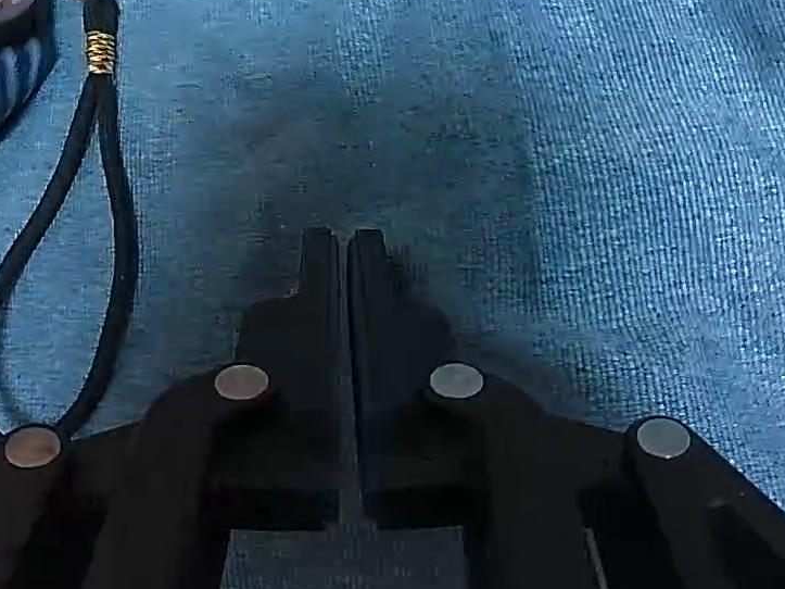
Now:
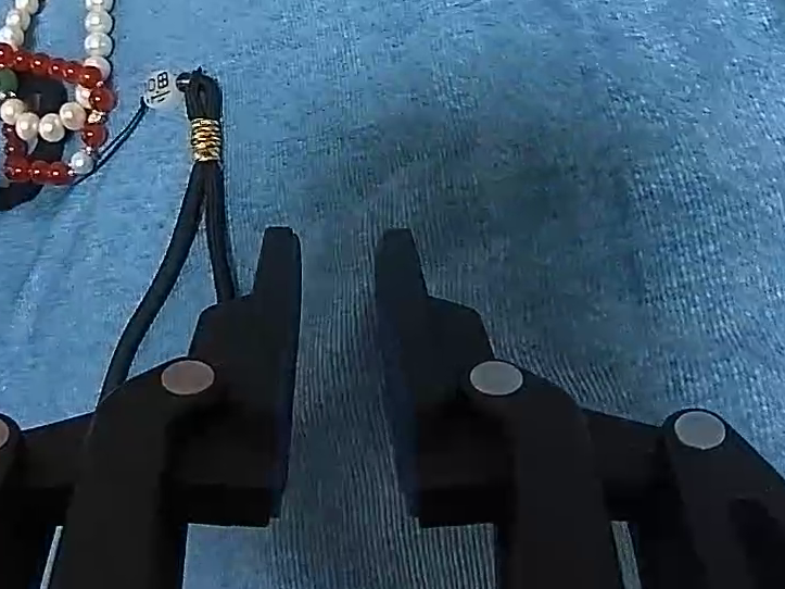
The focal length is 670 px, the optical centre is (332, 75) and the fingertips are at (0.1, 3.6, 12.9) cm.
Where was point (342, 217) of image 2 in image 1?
[231, 170]
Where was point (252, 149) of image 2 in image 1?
[146, 93]
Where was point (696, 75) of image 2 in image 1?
[611, 52]
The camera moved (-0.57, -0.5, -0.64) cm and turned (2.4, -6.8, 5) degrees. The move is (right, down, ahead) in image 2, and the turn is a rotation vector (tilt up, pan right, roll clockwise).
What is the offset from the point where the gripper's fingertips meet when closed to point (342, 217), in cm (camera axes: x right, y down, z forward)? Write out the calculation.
Same point in image 1: (231, 170)
Lens distortion: too large to triangulate
Depth: about 15.4 cm
Right of the camera = (x - centre x) * depth / focal length = (342 - 332) * 15.4 / 670 = 0.2 cm
Down from the camera = (y - centre y) * depth / focal length = (217 - 75) * 15.4 / 670 = 3.3 cm
From the fingertips = (right, down, depth) - fingertips = (0.2, 3.3, 15.4) - (0.1, 3.6, 12.9) = (0.1, -0.3, 2.5) cm
Between the fingers? no
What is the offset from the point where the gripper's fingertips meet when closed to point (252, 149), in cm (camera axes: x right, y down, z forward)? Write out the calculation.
Same point in image 1: (146, 93)
Lens distortion: too large to triangulate
Depth: about 17.4 cm
Right of the camera = (x - centre x) * depth / focal length = (252 - 332) * 17.4 / 670 = -2.1 cm
Down from the camera = (y - centre y) * depth / focal length = (149 - 75) * 17.4 / 670 = 1.9 cm
From the fingertips = (right, down, depth) - fingertips = (-2.1, 1.9, 17.4) - (0.1, 3.6, 12.9) = (-2.2, -1.7, 4.5) cm
Between the fingers? no
